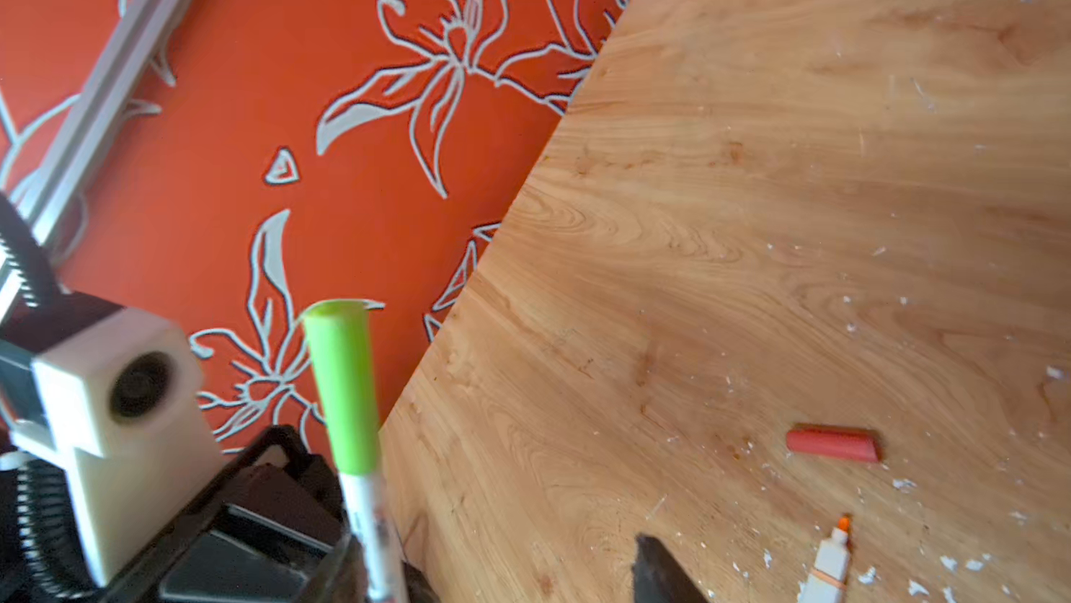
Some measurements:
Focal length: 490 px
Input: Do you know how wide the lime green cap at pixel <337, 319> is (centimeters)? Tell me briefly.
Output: Something like 1.2 cm.
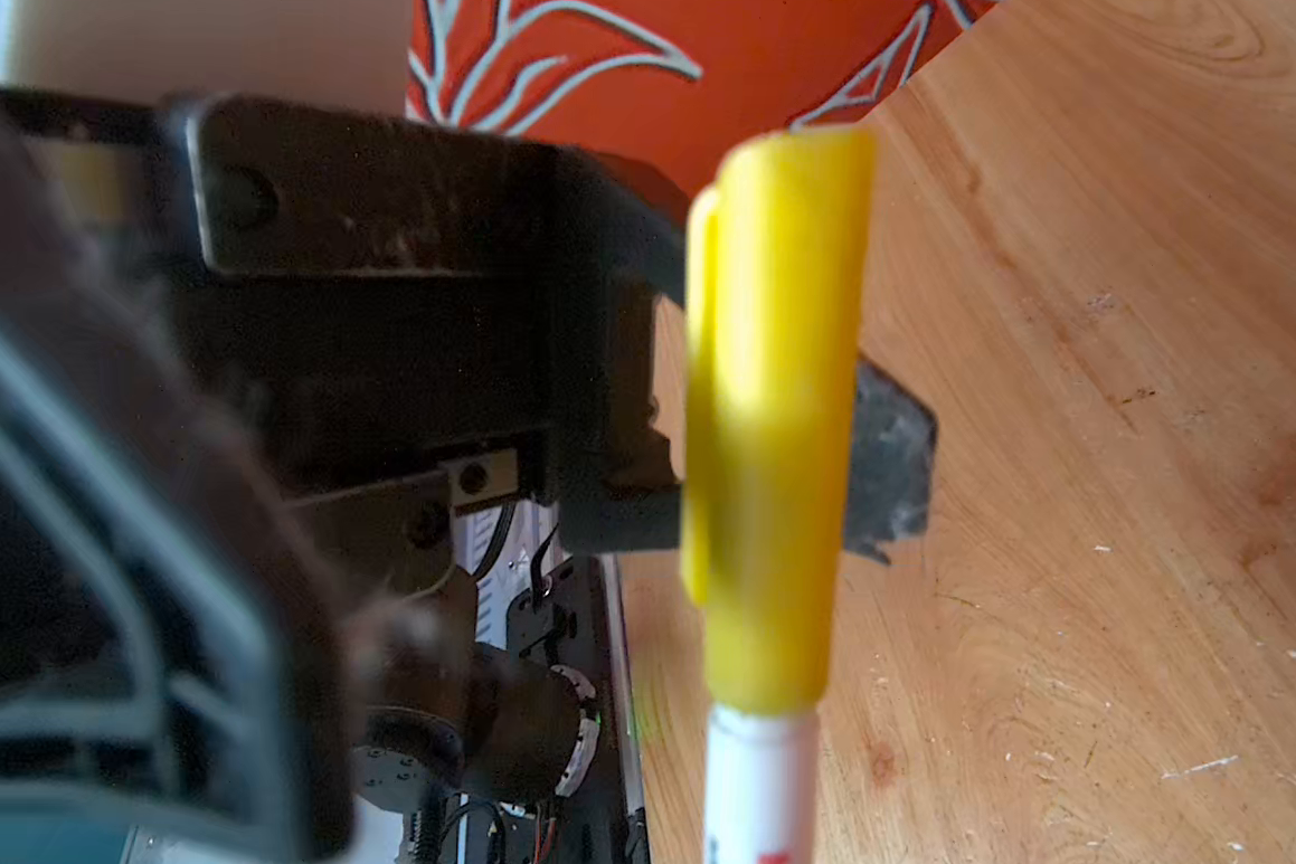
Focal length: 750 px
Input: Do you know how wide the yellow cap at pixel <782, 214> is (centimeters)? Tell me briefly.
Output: Something like 1.3 cm.
